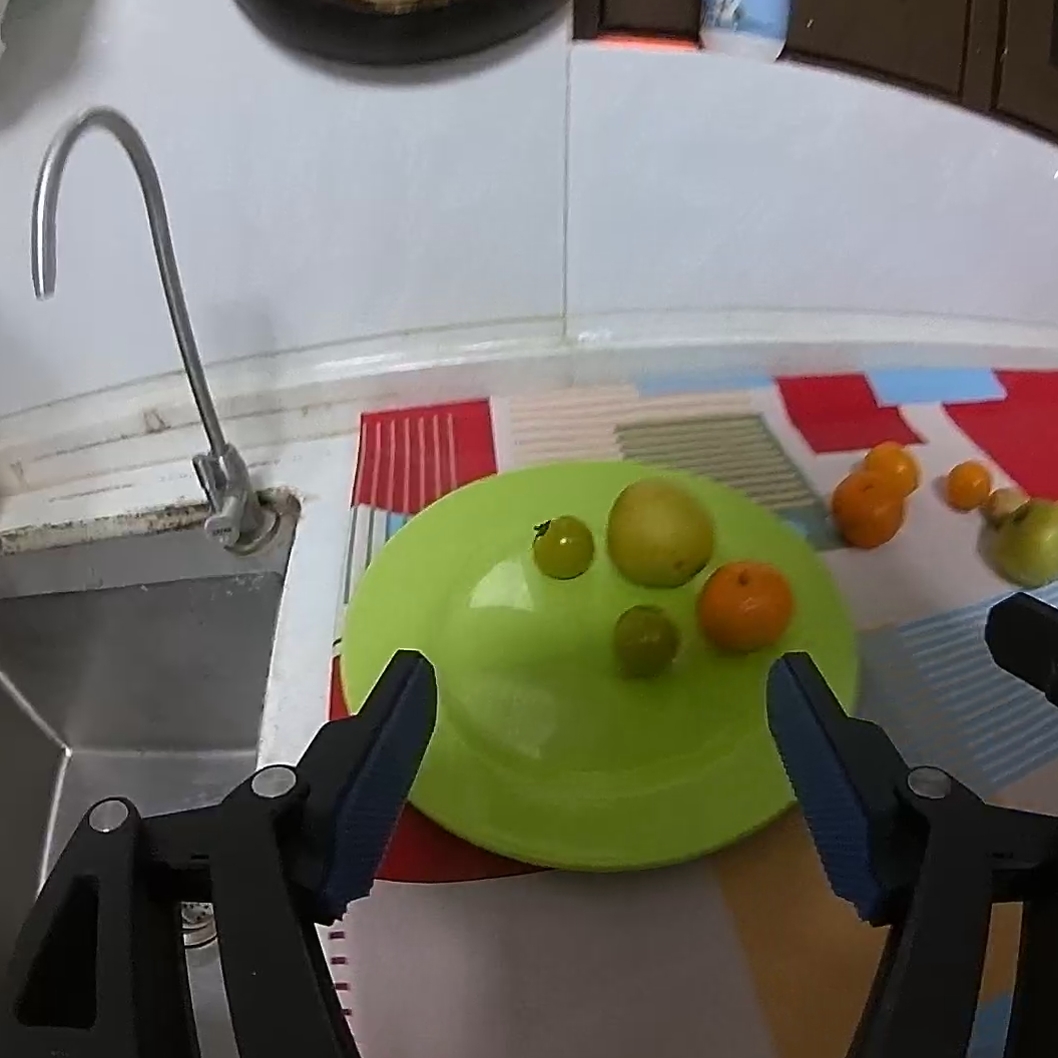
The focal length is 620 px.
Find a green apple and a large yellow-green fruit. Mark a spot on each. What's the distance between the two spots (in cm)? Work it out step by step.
Green apple: pixel (1031, 544), depth: about 27.8 cm
Large yellow-green fruit: pixel (662, 531), depth: about 26.8 cm
Offset across the image: about 20.9 cm
Depth offset = 27.8 - 26.8 = 1.0 cm
Total distance = sqrt(offset across the image^2 + depth offset^2) = sqrt(20.9^2 + 1.0^2) = 20.9 cm
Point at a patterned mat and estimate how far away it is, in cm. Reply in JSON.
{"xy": [939, 694], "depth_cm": 24.6}
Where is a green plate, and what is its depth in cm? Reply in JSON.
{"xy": [508, 784], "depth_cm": 20.2}
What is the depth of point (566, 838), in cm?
18.3
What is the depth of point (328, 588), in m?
0.290
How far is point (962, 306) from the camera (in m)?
0.471
